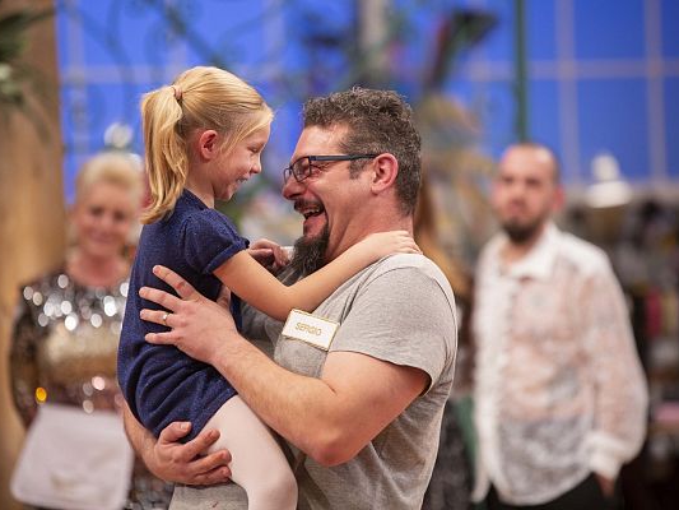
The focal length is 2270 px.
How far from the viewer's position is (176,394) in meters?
3.72

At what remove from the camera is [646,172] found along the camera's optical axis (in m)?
15.6

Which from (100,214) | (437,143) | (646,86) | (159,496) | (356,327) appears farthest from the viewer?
(646,86)

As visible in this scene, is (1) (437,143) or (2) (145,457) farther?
(1) (437,143)

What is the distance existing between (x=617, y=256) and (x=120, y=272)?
6.44m

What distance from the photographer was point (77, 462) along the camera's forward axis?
6.83 metres

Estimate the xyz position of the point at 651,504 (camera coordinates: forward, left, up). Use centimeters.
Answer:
(1099, -151, -121)

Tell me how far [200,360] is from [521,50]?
634 cm

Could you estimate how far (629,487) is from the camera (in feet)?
34.3

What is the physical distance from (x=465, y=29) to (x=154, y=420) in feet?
34.3

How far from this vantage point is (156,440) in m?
3.91

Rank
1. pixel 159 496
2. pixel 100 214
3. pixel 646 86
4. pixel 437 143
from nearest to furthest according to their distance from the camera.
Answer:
pixel 159 496 → pixel 100 214 → pixel 437 143 → pixel 646 86

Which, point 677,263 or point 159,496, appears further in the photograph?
point 677,263

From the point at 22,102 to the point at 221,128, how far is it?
12.2 ft

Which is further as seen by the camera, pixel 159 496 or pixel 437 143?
pixel 437 143

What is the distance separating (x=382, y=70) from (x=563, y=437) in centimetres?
400

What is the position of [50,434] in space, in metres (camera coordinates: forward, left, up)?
(6.87, 0.88, -0.54)

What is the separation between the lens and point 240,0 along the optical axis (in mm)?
14673

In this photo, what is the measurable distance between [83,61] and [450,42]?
2.90 m

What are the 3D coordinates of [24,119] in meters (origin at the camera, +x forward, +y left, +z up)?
(8.09, 1.12, 0.49)

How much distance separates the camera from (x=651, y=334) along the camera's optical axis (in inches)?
478

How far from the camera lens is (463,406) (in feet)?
25.7

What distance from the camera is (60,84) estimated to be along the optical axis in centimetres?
837
